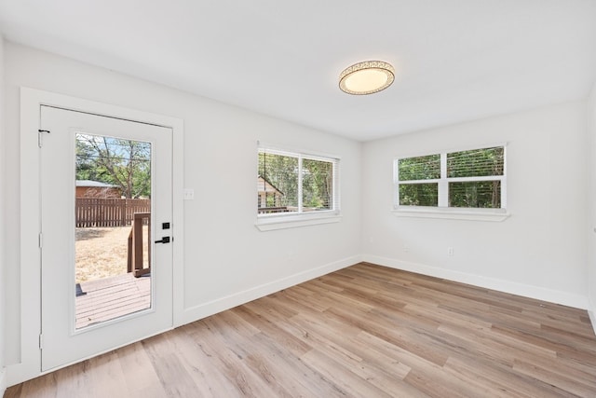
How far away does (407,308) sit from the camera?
2889mm

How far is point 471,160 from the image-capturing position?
360cm

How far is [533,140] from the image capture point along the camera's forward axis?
3.10 metres

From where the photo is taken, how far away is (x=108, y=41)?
1757 millimetres

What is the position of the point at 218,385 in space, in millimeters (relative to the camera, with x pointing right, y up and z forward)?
(-550, -1287, 1734)

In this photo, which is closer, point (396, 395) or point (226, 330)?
point (396, 395)

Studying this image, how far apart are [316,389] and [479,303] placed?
241 centimetres

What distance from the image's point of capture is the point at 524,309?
2809mm

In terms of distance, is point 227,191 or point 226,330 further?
point 227,191

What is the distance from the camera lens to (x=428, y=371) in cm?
185

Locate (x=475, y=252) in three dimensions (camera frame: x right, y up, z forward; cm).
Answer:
(252, -75, 356)

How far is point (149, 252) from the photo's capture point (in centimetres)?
232

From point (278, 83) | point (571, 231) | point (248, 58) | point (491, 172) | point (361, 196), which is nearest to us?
point (248, 58)

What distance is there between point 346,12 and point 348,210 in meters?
3.45

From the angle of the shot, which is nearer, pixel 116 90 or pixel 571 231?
pixel 116 90

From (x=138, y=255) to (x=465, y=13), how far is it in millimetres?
3006

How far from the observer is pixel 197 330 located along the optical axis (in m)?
2.44

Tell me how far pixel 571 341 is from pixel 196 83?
4123 millimetres

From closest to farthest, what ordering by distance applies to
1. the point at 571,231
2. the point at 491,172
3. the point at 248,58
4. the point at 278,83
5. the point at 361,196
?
the point at 248,58 < the point at 278,83 < the point at 571,231 < the point at 491,172 < the point at 361,196

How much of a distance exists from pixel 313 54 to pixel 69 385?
2934 millimetres

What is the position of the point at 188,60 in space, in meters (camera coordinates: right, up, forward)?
(-0.87, 1.10, 2.00)

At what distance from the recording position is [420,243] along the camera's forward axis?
4.11 m

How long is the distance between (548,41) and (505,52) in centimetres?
23
